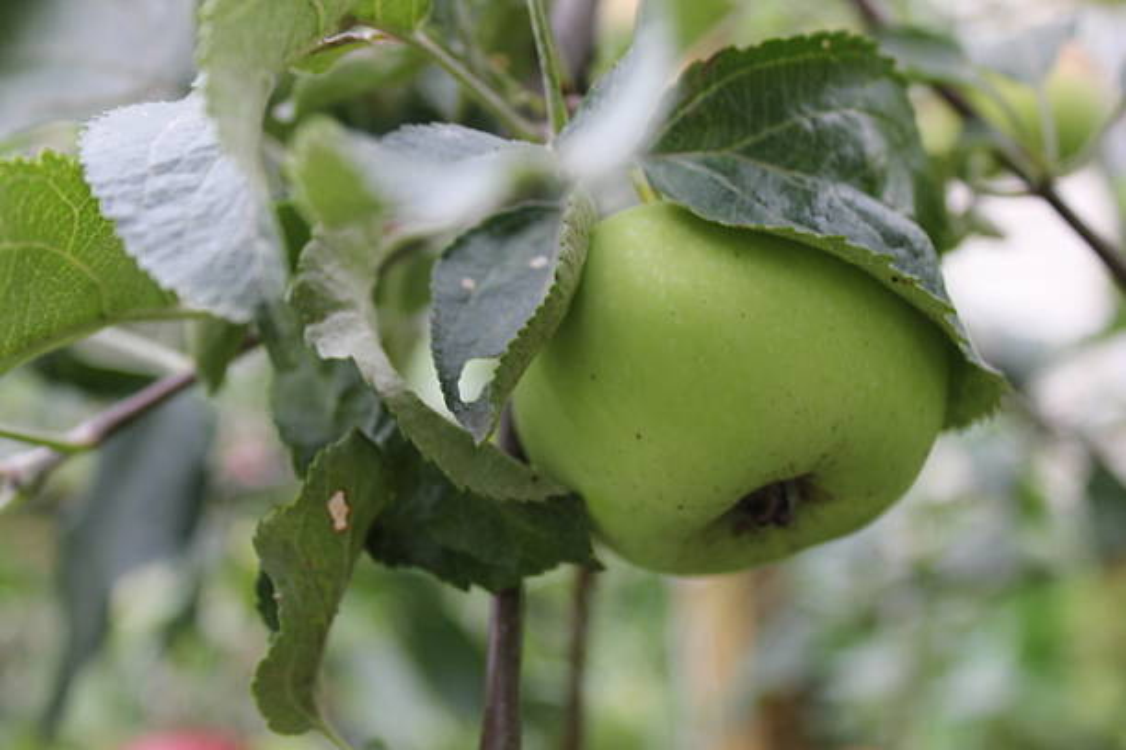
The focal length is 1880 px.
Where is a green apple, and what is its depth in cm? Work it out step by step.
Position in the image: (729, 392)
Edge pixels: (523, 381), (942, 407)
Size in pixels = sqrt((942 - 523)^2 + (407 - 381)^2) = 420 px
True size ≈ 6.8 cm
Distance = focal length * true size / size in pixels = 1880 * 6.8 / 420 = 30.4 cm
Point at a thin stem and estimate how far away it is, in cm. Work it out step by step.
Position in the image: (477, 87)
Edge pixels: (414, 32), (538, 140)
Size in pixels = sqrt((538 - 414)^2 + (140 - 32)^2) = 164 px
True size ≈ 2.8 cm
Distance = focal length * true size / size in pixels = 1880 * 2.8 / 164 = 32.1 cm
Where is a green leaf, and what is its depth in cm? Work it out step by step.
Position in the image: (817, 170)
Edge pixels: (700, 63), (1001, 379)
Size in pixels = sqrt((1001 - 700)^2 + (379 - 63)^2) = 436 px
True size ≈ 7.4 cm
Distance = focal length * true size / size in pixels = 1880 * 7.4 / 436 = 31.9 cm
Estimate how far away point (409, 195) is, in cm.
22.9
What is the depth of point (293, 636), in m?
0.313
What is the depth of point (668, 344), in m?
0.294
